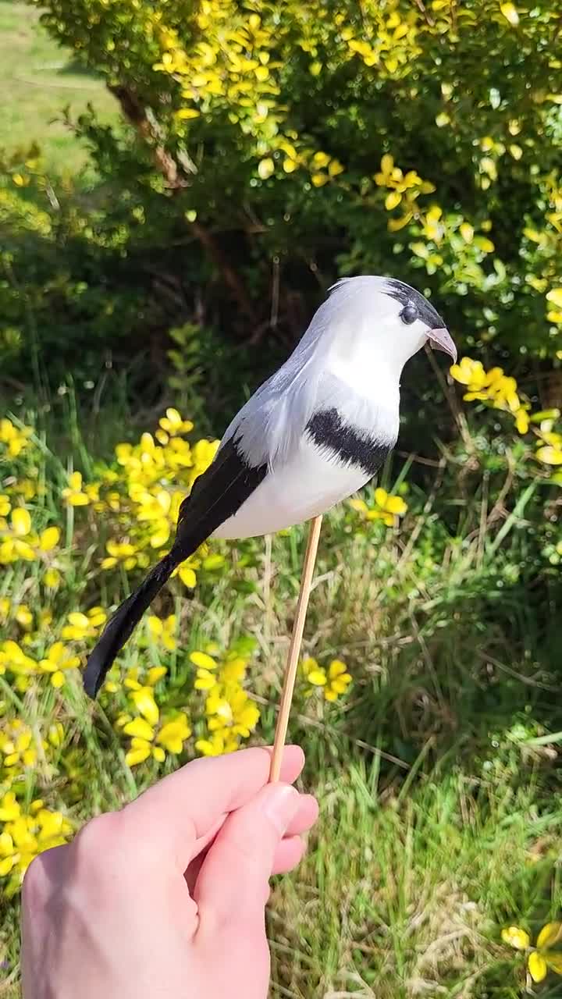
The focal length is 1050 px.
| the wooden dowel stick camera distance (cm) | 36.9 |
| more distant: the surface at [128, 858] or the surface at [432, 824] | surface at [432, 824] |
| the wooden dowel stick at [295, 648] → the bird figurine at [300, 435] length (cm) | 8.2 |
